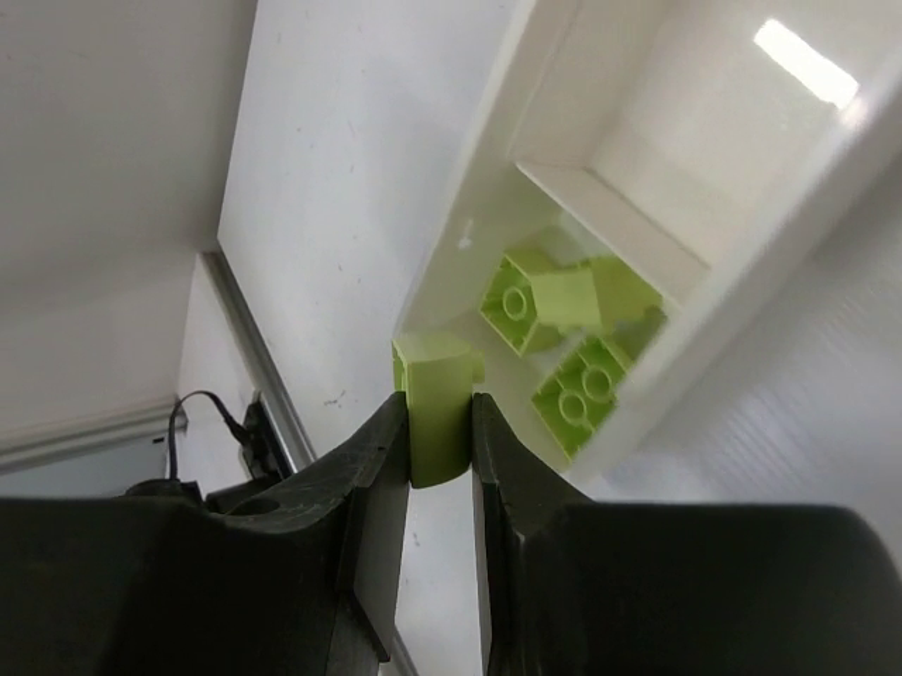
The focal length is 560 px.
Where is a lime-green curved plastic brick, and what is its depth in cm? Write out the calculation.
Pixel: (509, 306)
Endpoints: (515, 249), (523, 353)
Apparent size = sqrt((523 - 515)^2 + (353 - 249)^2) = 104 px
True size: about 4.3 cm
Depth = focal length * true size / apparent size = 560 * 4.3 / 104 = 23.2 cm
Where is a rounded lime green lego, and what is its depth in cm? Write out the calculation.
Pixel: (437, 366)
Endpoints: (436, 333), (446, 481)
Apparent size = sqrt((446 - 436)^2 + (481 - 333)^2) = 148 px
True size: about 3.9 cm
Depth = focal length * true size / apparent size = 560 * 3.9 / 148 = 14.8 cm
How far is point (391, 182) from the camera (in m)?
0.33
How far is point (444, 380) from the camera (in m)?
0.14
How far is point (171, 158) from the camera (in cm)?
51.1
